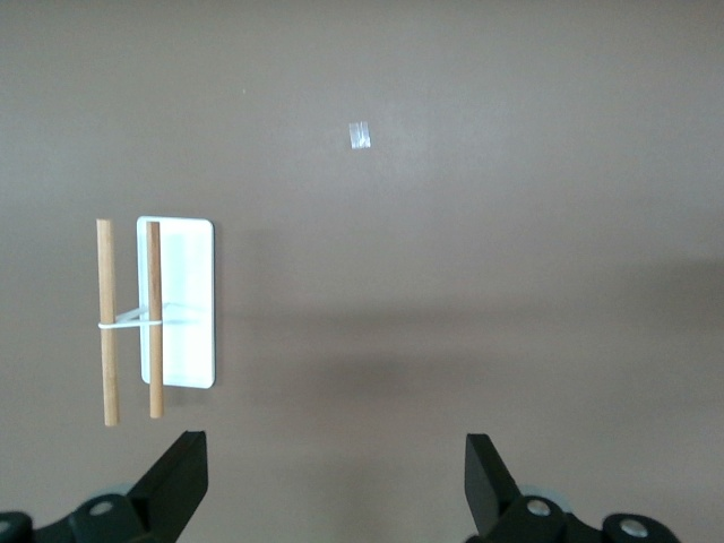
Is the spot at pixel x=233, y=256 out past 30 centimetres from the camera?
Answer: yes
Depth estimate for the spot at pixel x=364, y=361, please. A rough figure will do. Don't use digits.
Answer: sixty-one centimetres
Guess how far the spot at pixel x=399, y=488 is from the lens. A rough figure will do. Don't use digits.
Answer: sixty-four centimetres
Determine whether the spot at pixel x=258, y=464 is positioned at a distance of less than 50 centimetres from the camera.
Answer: no
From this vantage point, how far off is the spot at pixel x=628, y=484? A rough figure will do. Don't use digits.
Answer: sixty-one centimetres
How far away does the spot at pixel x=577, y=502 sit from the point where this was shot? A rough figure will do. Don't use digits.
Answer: sixty-two centimetres
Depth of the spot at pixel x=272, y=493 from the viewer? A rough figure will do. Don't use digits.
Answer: sixty-five centimetres
